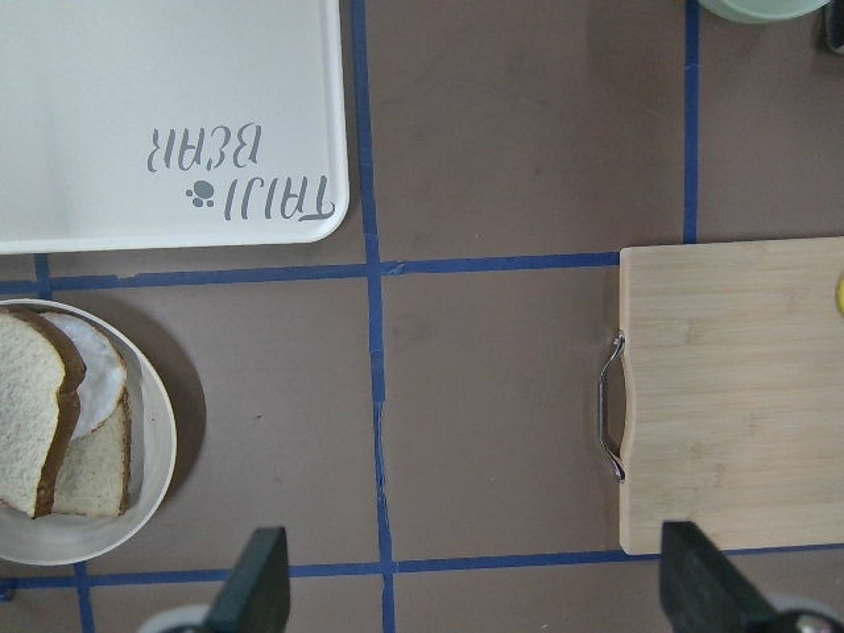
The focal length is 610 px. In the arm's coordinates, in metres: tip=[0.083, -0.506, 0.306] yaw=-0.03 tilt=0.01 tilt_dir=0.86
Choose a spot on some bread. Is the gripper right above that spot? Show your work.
Bread: at (42, 368)
Spot straight below the gripper: (439, 359)
Gap right in the image ~ -0.274 m
Gap up in the image ~ 0.006 m
Image right, in the arm's axes = (cos(yaw), sin(yaw)) = (cos(-0.03), sin(-0.03)) = (1.000, -0.030)
Image up, in the arm's axes = (-sin(yaw), cos(yaw)) = (0.030, 1.000)
Move = gap right * image right + gap up * image up = -0.274 * (1.000, -0.030) + 0.006 * (0.030, 1.000) = (-0.274, 0.014) m
New position = tip + move = (0.083, -0.506) + (-0.274, 0.014) = (-0.191, -0.492) m
Length of the move = sqrt((-0.274)**2 + 0.014**2) = 0.274 m
Lined up (within 0.02 m)? 0.274 >= 0.02, so no
